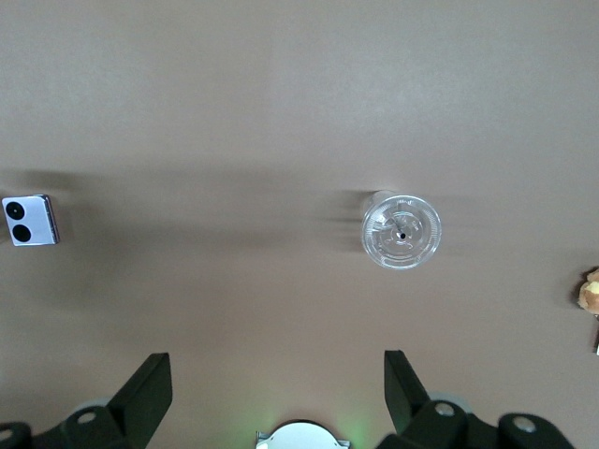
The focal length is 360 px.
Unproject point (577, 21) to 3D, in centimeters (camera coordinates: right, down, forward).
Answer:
(38.5, -28.5, 50.3)

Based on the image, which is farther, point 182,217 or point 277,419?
point 277,419

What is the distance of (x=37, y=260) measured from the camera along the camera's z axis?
655 millimetres

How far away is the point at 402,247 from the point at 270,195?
239mm

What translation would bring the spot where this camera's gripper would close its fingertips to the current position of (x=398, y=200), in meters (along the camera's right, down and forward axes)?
(0.131, -0.091, 0.288)

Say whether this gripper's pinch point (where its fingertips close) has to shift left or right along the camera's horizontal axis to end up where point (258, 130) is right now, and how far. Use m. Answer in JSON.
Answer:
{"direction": "left", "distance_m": 0.057}

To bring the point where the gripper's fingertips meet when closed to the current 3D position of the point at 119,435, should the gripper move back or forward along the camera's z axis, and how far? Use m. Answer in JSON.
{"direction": "back", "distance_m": 0.070}

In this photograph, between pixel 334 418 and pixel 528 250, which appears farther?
pixel 334 418

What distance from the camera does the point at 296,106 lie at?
556 millimetres

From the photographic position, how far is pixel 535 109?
537 millimetres

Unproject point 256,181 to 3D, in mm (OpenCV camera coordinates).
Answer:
(-73, -72, 592)

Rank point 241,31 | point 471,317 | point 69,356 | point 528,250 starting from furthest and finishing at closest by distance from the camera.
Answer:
point 69,356 → point 471,317 → point 528,250 → point 241,31

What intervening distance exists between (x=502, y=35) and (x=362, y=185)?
0.290 metres

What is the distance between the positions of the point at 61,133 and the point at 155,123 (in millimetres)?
162

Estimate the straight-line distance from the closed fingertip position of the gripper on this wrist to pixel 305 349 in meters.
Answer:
0.536

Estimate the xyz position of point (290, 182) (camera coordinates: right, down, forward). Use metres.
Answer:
(-0.018, -0.070, 0.589)

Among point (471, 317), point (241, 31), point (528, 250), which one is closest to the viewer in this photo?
point (241, 31)

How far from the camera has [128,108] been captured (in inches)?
22.50

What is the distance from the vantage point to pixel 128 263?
2.117 feet

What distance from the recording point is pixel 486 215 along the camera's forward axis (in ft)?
1.918

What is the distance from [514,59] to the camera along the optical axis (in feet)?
1.707

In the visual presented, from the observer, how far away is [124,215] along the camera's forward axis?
0.621m

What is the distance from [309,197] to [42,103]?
455mm

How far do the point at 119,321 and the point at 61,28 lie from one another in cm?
49.9

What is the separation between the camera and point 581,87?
0.525 meters

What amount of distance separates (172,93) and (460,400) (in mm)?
747
